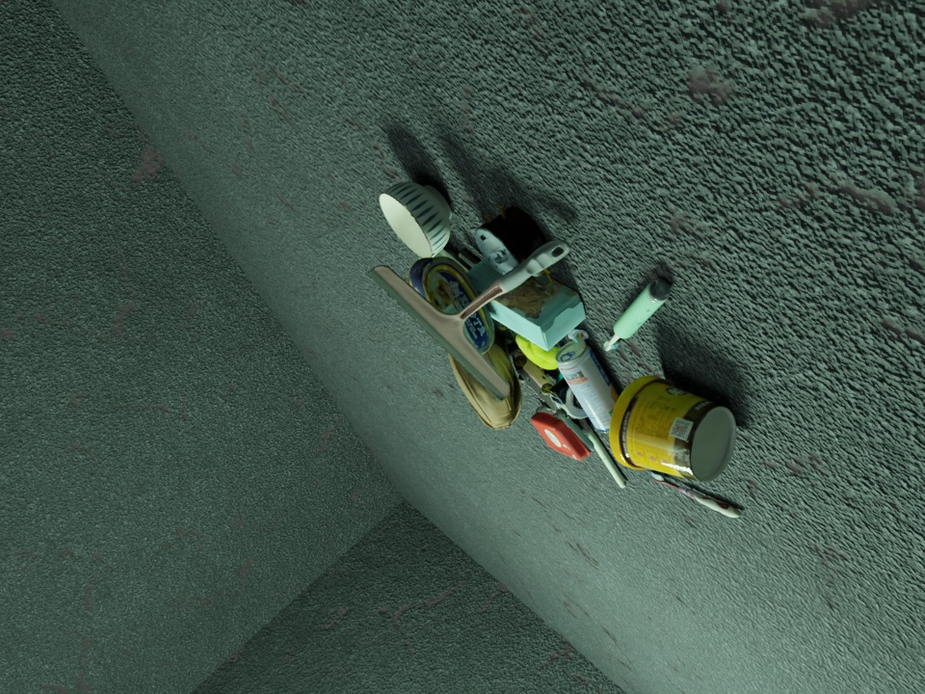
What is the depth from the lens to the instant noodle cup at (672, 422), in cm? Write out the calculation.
Edge pixels: (611, 417), (735, 439)
True size across the view: about 15.2 cm
Size in the image = sqrt((735 - 611)^2 + (439 - 417)^2) = 126 px
Focal length: about 880 px
Distance = focal length * true size / size in the image = 880 * 15.2 / 126 = 106.2 cm
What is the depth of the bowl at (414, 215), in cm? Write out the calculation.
Edge pixels: (418, 183), (418, 257)
True size across the view: about 10.6 cm
Size in the image = 257 - 183 = 74 px
Distance = focal length * true size / size in the image = 880 * 10.6 / 74 = 126.1 cm
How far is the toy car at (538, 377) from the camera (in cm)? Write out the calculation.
Edge pixels: (516, 350), (555, 412)
True size across the view: about 11.7 cm
Size in the image = sqrt((555 - 516)^2 + (412 - 350)^2) = 73 px
Distance = focal length * true size / size in the image = 880 * 11.7 / 73 = 141.0 cm
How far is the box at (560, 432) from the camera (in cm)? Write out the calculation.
Edge pixels: (533, 414), (587, 457)
True size across the view: about 11.5 cm
Size in the image = sqrt((587 - 533)^2 + (457 - 414)^2) = 69 px
Distance = focal length * true size / size in the image = 880 * 11.5 / 69 = 146.7 cm
